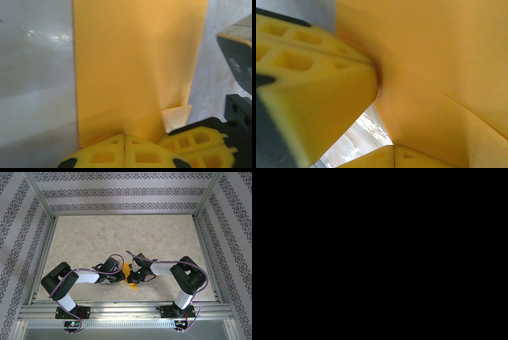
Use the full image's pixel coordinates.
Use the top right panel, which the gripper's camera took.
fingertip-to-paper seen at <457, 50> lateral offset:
17 mm to the right
